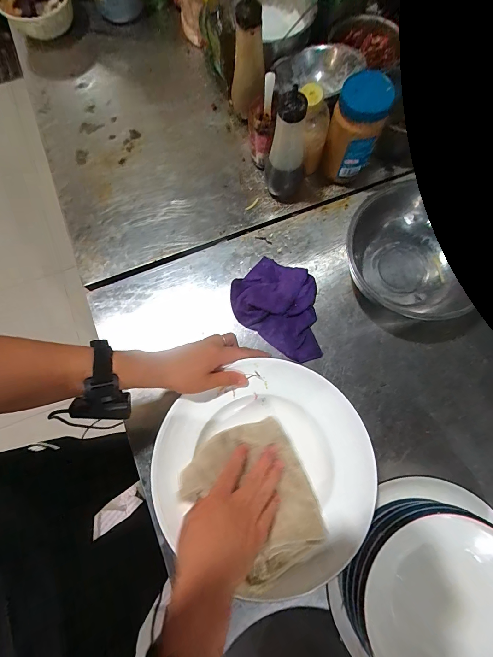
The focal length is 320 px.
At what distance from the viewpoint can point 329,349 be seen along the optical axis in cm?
59.6

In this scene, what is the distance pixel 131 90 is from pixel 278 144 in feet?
1.370

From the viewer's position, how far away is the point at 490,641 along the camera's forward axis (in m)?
0.412

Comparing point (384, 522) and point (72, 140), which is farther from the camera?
point (72, 140)

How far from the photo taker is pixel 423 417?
575mm

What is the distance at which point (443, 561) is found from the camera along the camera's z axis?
0.431 meters

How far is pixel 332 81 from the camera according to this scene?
62.2cm

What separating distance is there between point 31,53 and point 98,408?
1113 mm

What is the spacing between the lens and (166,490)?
44.3 centimetres

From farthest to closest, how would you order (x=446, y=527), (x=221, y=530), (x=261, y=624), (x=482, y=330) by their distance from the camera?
(x=482, y=330) → (x=261, y=624) → (x=446, y=527) → (x=221, y=530)

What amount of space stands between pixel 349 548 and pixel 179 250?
57.1 centimetres

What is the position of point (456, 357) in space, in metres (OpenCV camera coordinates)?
(0.390, 0.053, 0.586)

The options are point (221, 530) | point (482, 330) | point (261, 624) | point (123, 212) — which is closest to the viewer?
point (221, 530)

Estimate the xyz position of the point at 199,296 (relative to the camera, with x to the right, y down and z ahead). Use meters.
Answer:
(-0.093, -0.064, 0.628)

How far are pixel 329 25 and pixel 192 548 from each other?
3.055 feet

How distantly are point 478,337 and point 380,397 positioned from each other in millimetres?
211

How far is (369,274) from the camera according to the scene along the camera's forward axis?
0.633 meters

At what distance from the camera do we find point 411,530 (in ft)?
1.419

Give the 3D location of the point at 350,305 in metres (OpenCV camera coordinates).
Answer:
(0.202, -0.045, 0.616)

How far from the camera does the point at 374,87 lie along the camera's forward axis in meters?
0.507

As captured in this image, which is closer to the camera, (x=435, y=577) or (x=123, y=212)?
(x=435, y=577)

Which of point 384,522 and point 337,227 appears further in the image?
point 337,227

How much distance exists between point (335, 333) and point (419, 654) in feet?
1.526
